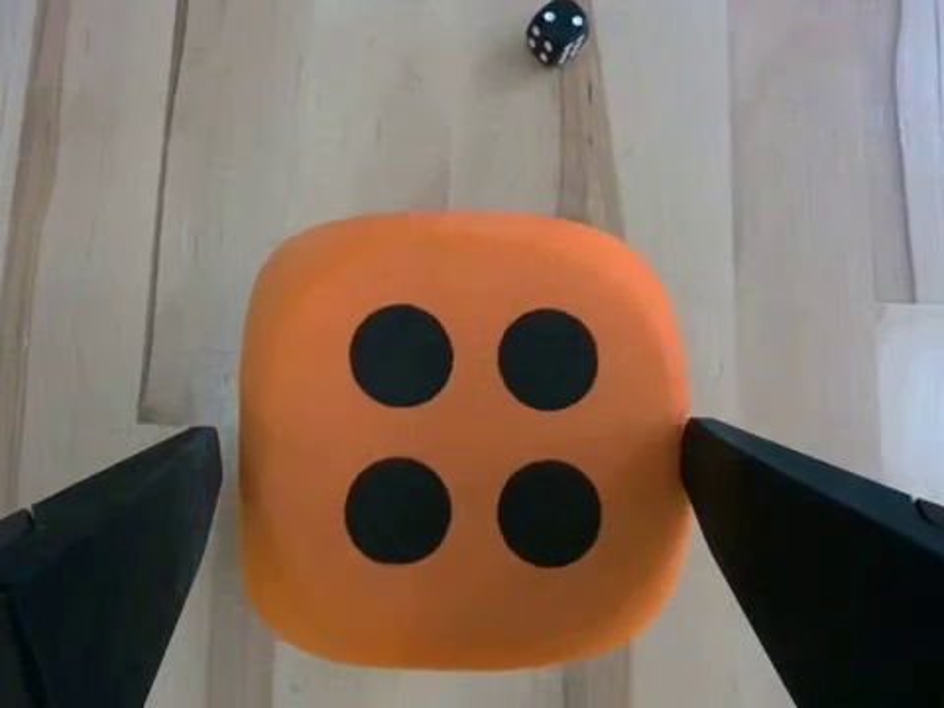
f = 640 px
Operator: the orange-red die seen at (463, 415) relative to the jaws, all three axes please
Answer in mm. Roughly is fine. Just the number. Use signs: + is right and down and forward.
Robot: -1, -8, +0
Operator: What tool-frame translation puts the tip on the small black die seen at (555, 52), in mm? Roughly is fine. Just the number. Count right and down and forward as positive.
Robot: +35, -73, +117
